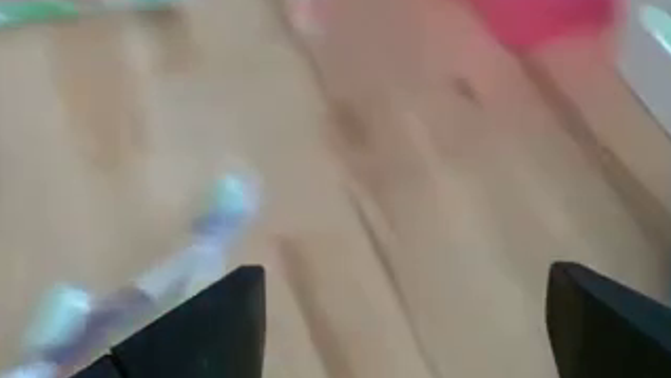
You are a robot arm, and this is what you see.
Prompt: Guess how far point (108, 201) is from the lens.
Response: approx. 36.8 cm

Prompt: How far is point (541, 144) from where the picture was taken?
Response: approx. 35.6 cm

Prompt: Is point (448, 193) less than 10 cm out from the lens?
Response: no

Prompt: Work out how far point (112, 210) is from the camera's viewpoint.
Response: approx. 36.5 cm

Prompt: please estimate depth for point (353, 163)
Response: approx. 36.3 cm

